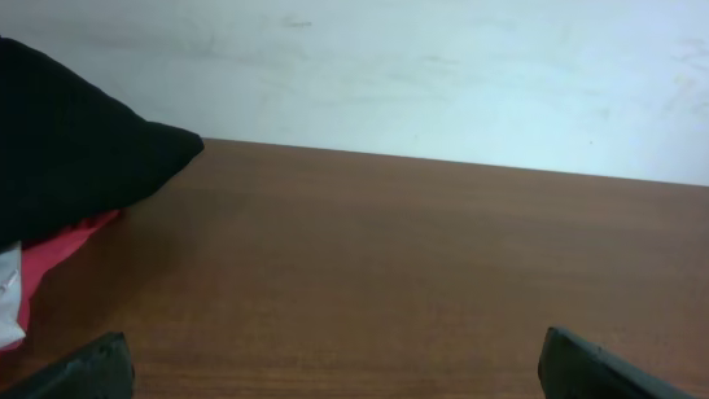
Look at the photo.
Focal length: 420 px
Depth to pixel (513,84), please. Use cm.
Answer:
59.8 centimeters.
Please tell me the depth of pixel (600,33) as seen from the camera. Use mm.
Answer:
569 millimeters.
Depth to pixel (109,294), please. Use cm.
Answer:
32.6 centimeters.
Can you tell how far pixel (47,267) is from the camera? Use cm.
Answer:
30.8 centimeters.
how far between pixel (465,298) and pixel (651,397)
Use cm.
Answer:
32.5 centimeters.
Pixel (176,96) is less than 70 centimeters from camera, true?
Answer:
Yep.
